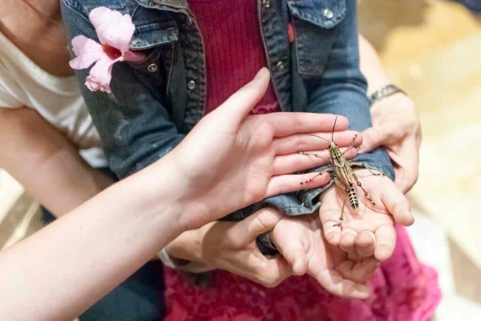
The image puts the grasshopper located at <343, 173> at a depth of 0.709 m.
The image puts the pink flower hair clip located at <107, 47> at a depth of 0.683 m.
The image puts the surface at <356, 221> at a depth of 0.699 m.
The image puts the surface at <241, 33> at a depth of 0.739 m.
